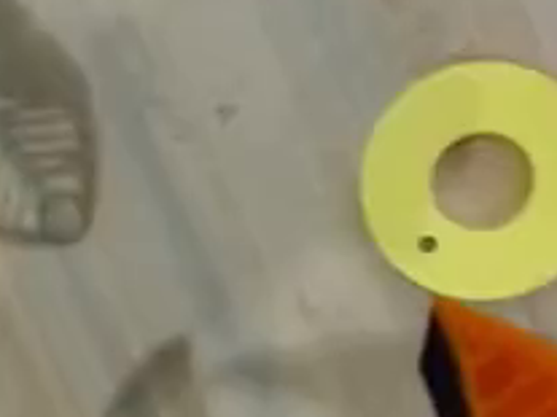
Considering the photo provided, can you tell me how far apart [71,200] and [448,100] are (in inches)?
6.07

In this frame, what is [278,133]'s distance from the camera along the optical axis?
401 millimetres

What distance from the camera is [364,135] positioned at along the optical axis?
398 millimetres

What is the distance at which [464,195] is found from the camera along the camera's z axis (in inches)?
15.40

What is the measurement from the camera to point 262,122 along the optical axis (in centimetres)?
40.2

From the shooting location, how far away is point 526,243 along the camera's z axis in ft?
1.233

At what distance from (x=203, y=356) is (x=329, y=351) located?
0.167 ft

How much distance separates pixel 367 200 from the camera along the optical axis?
38.1cm

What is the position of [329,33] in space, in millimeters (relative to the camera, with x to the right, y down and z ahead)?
(19, -69, 403)

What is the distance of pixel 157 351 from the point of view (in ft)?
1.299

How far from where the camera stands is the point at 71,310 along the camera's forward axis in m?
0.400

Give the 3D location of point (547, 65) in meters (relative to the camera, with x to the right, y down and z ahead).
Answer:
(0.101, -0.054, 0.397)

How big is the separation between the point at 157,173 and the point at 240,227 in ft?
0.134

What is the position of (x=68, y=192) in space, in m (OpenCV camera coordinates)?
(-0.088, -0.007, 0.404)

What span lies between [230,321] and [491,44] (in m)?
0.148

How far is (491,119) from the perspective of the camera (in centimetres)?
38.1

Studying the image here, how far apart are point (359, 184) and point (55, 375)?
147mm

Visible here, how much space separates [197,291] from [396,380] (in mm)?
86
